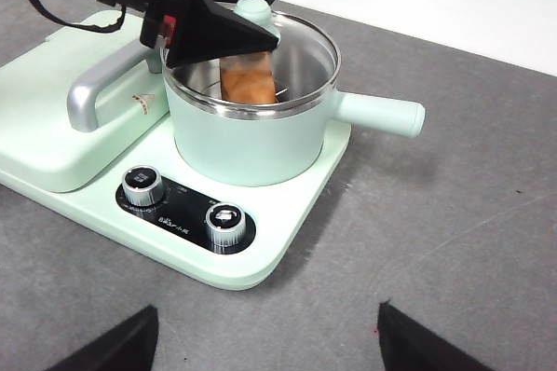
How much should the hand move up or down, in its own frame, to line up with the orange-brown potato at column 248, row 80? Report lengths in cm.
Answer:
5.1 up
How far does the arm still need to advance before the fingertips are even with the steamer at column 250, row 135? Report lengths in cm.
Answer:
24.3
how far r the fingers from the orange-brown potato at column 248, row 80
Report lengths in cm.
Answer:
28.5
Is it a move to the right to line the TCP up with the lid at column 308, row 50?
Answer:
yes
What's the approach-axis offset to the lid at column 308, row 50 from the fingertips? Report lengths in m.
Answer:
0.332
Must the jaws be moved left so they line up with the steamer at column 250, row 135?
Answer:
yes
